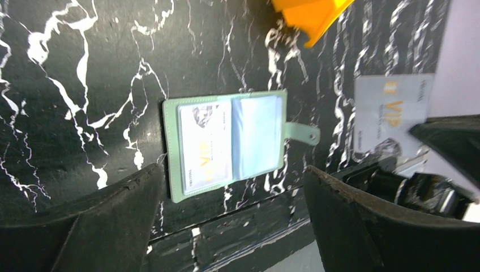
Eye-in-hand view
Input: Horizontally, is the credit card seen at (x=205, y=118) to the left or right of the gripper in the frame?
1) left 2) right
Output: 1
Input: which way do i move the gripper sideways to get away from the orange bin seen at (x=311, y=15)?
1) right 2) left
Output: 2
Input: To get to the card holder seen at (x=227, y=130) in this view, which way must the orange bin seen at (x=311, y=15) slide, left or right?
1) left 2) right
Output: 1
